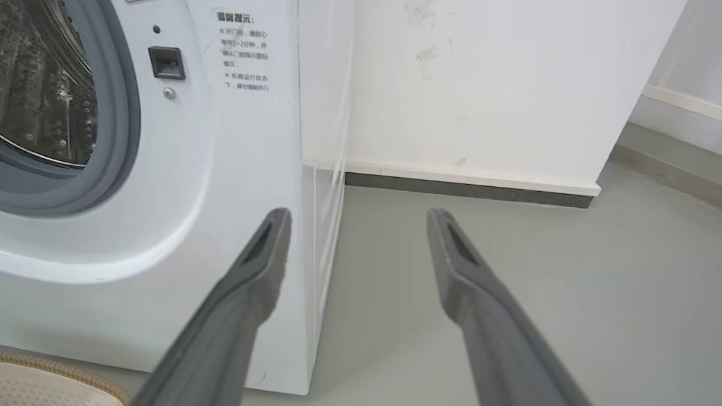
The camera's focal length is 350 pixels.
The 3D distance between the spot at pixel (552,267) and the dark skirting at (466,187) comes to 0.297 meters.
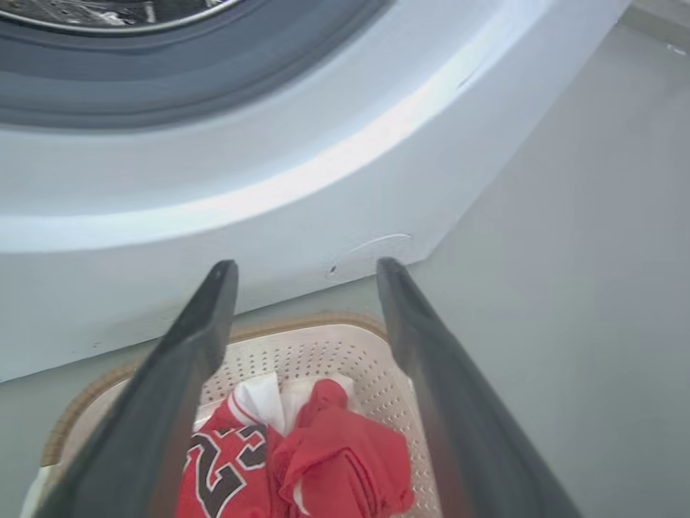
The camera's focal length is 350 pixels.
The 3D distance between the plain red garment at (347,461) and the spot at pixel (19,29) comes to 0.352 meters.
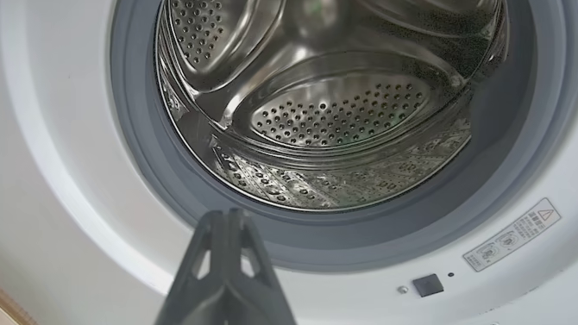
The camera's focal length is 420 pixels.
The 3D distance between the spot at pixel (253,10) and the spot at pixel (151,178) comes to 0.399 meters.
